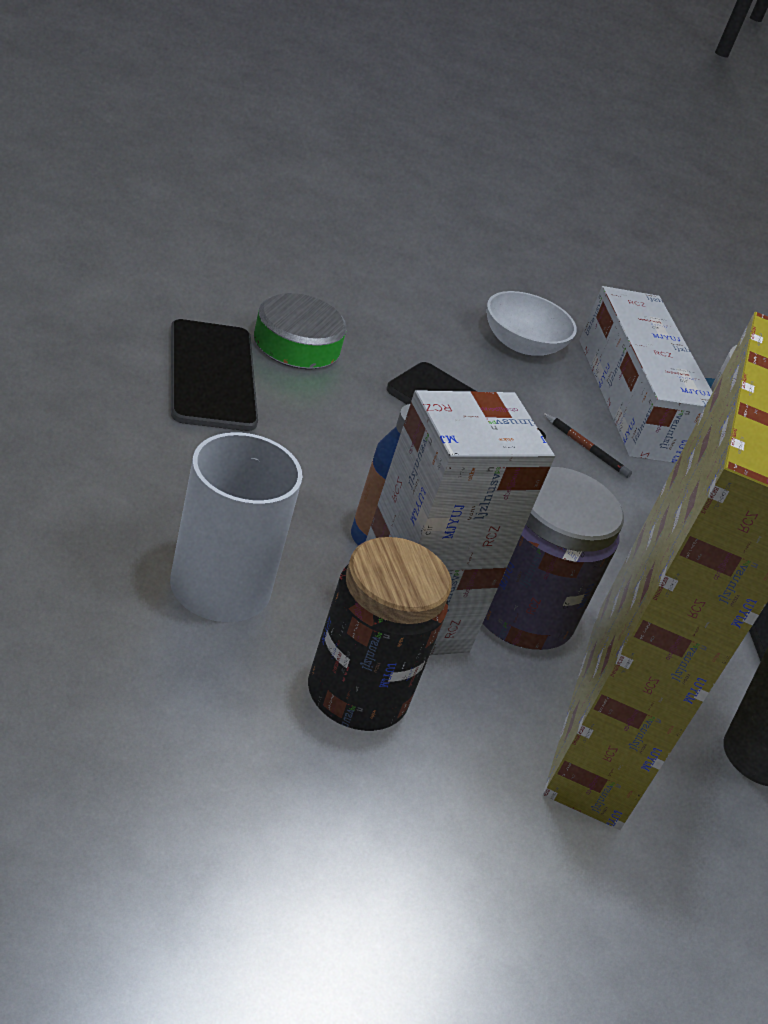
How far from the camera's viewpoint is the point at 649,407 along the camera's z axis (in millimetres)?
1109

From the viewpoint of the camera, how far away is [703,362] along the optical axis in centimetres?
132.5

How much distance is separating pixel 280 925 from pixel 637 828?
0.260 metres

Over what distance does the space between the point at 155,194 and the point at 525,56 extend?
0.954 metres

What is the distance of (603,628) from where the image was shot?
0.860 m

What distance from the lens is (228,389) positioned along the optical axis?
41.09 inches

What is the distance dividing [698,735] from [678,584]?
0.254 meters

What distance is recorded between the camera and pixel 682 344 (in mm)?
1191

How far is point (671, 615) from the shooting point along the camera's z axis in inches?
26.73

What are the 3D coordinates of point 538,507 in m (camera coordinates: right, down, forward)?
(0.110, -0.003, 0.838)

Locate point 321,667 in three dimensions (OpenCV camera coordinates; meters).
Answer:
(-0.041, 0.103, 0.783)

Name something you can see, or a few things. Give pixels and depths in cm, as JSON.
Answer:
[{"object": "can", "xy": [299, 331], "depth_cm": 109.5}, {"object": "box", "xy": [644, 373], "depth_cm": 112.7}]

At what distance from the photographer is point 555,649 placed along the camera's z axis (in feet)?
2.978

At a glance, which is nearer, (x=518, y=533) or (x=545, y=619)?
(x=518, y=533)

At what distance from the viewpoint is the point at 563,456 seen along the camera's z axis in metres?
1.112

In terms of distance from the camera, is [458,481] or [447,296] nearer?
[458,481]

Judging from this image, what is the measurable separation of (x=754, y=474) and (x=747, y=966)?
325 millimetres

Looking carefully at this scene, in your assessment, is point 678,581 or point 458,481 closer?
point 678,581
